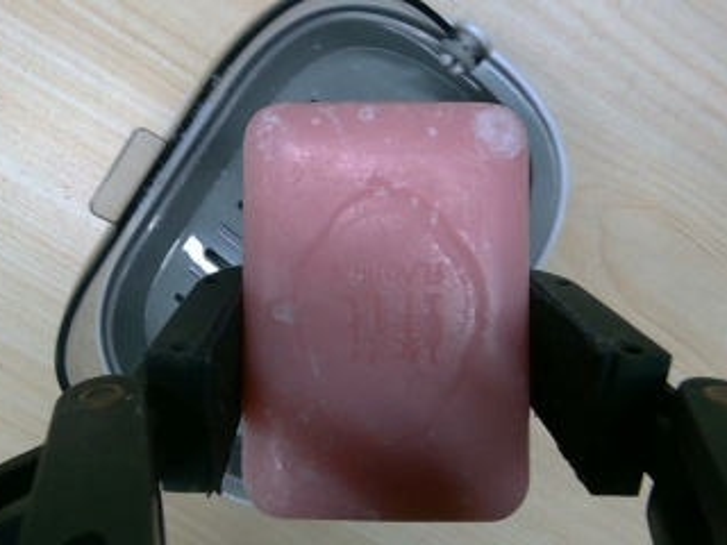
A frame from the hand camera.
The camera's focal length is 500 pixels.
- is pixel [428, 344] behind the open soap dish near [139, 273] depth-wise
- No.
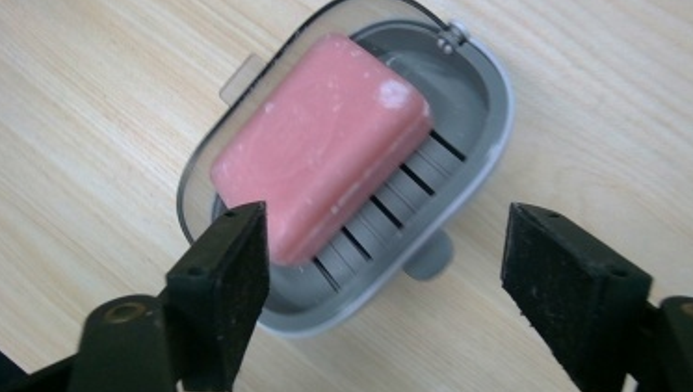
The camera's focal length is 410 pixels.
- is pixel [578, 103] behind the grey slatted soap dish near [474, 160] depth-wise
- Yes.
